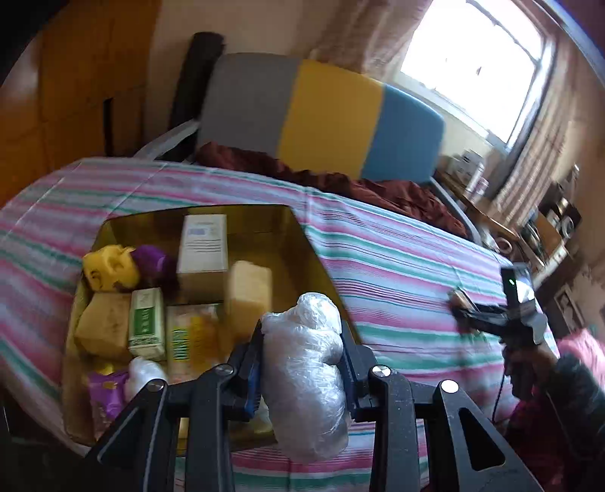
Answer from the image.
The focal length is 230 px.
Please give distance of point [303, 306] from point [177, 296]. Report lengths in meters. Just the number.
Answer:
0.204
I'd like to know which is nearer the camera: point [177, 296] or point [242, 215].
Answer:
point [177, 296]
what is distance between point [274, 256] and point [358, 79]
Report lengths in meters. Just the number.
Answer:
0.926
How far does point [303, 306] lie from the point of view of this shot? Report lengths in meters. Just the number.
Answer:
0.099
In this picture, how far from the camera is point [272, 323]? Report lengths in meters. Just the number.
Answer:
0.099
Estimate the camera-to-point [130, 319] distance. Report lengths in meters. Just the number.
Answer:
0.173
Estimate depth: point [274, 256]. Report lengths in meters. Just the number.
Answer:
0.326
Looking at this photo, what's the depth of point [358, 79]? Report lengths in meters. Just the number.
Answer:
0.737
